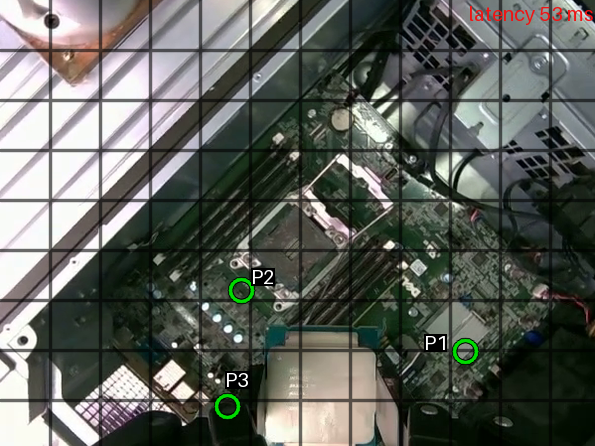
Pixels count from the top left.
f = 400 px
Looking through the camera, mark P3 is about 11 centimetres away.
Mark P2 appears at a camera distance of 36 centimetres.
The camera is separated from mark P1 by 35 centimetres.
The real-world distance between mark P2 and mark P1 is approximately 21 centimetres.
